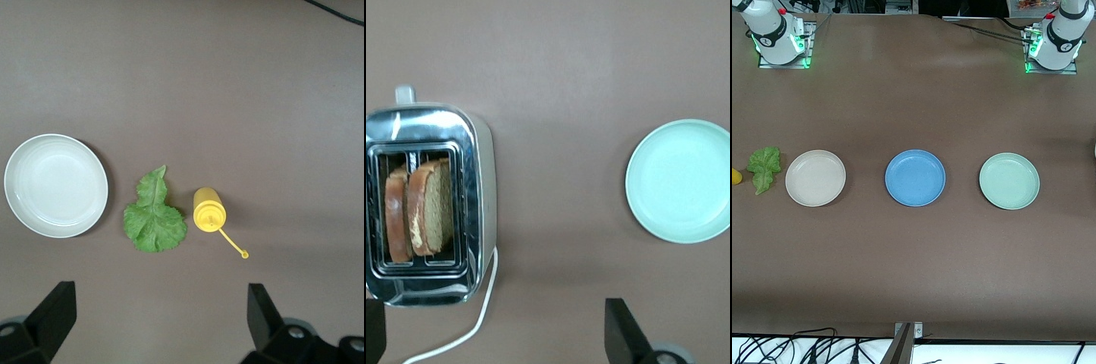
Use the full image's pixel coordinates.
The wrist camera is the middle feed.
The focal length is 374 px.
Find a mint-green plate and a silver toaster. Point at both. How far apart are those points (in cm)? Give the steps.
Mint-green plate: pixel (689, 182), depth ≈ 60.8 cm
Silver toaster: pixel (479, 160), depth ≈ 45.7 cm
Difference in the image plane ≈ 32.8 cm
Depth difference = 60.8 - 45.7 = 15.1 cm
Total distance = sqrt(difference in the image plane^2 + depth difference^2) = sqrt(32.8^2 + 15.1^2) = 36.1 cm
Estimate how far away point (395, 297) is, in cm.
45.9
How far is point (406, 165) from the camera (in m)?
0.46
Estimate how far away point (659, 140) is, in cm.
60.4
